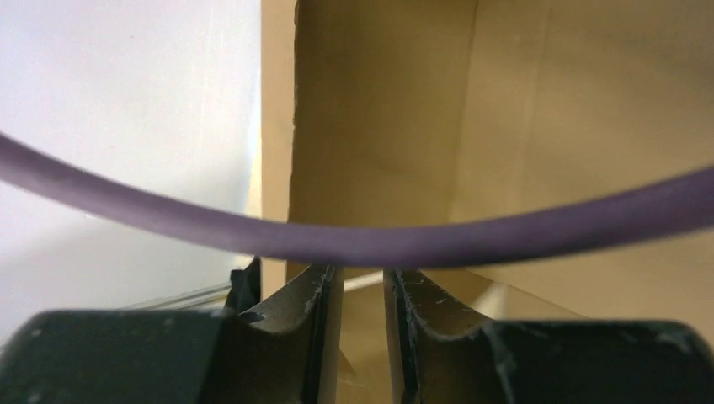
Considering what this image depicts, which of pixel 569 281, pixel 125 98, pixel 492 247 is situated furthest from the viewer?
pixel 125 98

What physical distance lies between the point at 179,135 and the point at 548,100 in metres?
0.55

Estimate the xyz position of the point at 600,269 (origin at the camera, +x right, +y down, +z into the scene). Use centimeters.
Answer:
(16.2, 4.6, 24.6)

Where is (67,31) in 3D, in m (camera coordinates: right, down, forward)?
(-0.352, -0.203, 0.429)

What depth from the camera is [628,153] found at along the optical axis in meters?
0.21

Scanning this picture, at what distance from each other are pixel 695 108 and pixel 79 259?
0.80m

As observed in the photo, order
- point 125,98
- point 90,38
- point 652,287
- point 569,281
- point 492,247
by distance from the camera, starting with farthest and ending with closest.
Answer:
point 125,98
point 90,38
point 569,281
point 652,287
point 492,247

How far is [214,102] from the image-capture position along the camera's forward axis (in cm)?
58.2

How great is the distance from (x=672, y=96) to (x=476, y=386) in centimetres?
23.7

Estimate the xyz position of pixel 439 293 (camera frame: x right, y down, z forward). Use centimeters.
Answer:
(1.9, 2.3, 9.1)

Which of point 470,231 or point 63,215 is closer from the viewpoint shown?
point 470,231

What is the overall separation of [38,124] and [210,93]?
8.65 inches

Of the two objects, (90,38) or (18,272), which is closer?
(90,38)

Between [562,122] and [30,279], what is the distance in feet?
2.57

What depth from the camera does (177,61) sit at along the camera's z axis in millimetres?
514

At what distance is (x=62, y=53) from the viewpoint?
1.436ft

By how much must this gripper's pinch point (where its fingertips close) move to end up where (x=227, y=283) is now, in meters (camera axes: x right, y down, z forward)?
(-0.321, 0.173, 0.712)

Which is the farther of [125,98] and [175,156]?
[175,156]

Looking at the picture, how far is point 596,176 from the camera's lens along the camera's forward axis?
22.9 centimetres

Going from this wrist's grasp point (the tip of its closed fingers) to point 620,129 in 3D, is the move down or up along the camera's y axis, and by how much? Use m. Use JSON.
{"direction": "up", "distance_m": 0.063}

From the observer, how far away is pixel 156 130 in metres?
0.56

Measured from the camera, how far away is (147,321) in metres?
0.03

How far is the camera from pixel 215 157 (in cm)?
64.5

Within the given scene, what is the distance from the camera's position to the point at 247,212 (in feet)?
2.40

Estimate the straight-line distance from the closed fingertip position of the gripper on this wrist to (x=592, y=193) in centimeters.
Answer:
17.2

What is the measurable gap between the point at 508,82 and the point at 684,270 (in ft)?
0.51

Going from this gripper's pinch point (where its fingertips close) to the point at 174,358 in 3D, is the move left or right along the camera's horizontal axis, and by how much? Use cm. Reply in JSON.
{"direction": "left", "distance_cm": 1.6}
